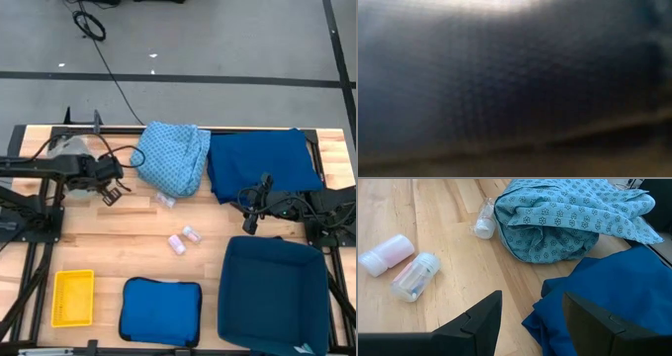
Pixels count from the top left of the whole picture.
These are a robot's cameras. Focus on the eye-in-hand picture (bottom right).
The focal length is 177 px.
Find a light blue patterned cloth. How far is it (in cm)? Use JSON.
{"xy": [574, 214], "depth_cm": 21.8}
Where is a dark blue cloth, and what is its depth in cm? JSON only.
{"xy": [628, 303], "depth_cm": 20.1}
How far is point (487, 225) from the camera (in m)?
0.289
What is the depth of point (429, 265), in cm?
22.7
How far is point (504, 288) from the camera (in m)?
0.249
